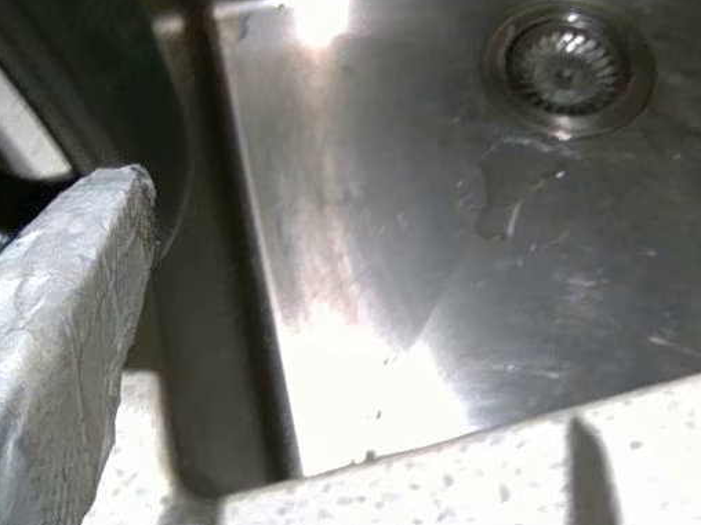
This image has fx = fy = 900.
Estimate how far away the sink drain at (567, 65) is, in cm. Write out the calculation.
Real span ≈ 11.2 cm
Edge pixels: (495, 33), (646, 100)
Span in the image = √((646 - 495)² + (100 - 33)²) = 165 px
Distance from the camera = focal length · real span / span in the image = 900 · 11.2 / 165 = 61.1 cm
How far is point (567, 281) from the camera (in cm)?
54.2
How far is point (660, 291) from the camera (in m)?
0.540
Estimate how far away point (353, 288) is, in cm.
53.6
